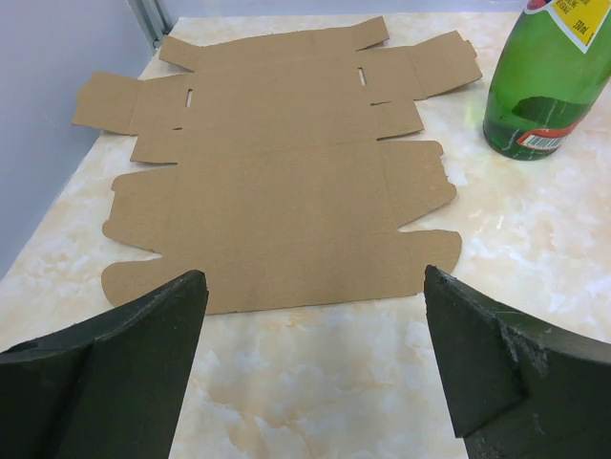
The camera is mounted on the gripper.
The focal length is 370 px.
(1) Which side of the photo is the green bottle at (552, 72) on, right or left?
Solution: right
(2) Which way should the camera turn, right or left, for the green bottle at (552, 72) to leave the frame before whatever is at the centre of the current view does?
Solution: left
